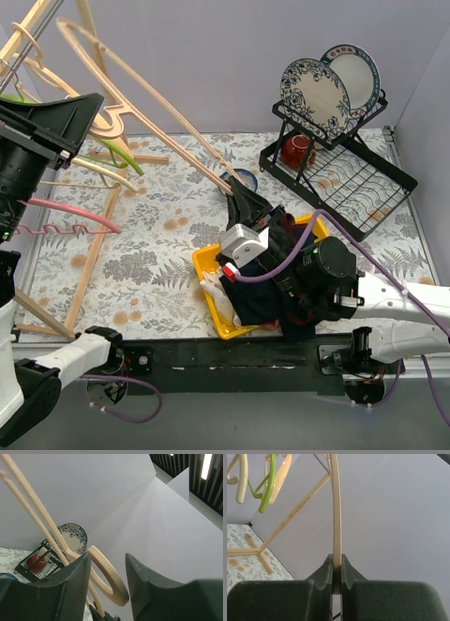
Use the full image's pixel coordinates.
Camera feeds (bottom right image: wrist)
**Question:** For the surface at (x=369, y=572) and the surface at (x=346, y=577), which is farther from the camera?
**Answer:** surface at (x=369, y=572)

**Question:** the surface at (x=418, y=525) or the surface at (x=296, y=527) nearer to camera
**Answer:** surface at (x=418, y=525)

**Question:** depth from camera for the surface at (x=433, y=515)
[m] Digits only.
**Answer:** 0.647

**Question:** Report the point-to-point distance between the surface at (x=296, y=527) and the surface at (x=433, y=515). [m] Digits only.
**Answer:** 0.728

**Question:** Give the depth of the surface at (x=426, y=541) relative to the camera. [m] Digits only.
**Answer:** 0.658

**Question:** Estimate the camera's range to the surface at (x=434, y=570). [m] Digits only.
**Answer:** 0.652

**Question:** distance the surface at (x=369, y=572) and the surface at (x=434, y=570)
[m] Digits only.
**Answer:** 0.307

